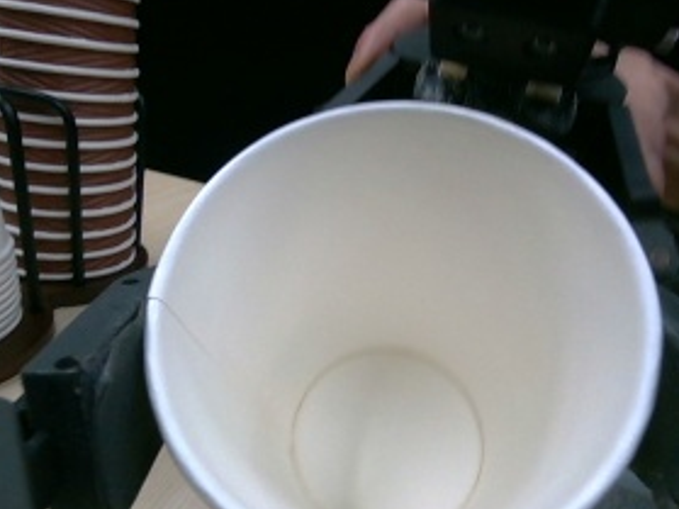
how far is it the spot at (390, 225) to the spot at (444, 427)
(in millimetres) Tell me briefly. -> 52 mm
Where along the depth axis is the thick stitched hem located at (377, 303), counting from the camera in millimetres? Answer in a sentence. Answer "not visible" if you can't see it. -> not visible
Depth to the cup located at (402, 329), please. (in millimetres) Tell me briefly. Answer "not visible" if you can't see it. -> About 131 mm.
